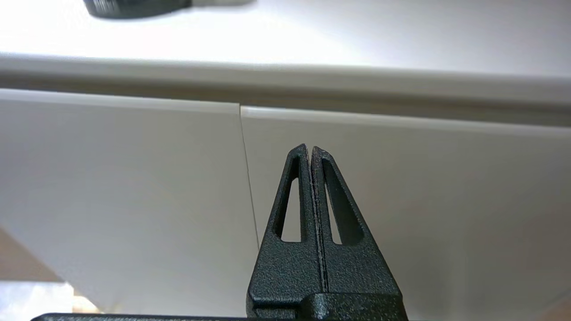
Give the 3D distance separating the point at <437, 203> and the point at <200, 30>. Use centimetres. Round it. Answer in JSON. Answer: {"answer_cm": 36}
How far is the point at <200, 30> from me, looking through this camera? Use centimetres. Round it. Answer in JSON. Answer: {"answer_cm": 34}
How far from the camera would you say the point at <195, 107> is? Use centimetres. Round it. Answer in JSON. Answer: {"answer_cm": 32}
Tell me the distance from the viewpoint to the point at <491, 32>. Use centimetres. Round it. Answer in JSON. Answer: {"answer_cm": 32}
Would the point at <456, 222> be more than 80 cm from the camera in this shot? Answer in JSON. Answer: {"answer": false}
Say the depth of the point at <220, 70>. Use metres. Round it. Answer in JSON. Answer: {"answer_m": 0.29}
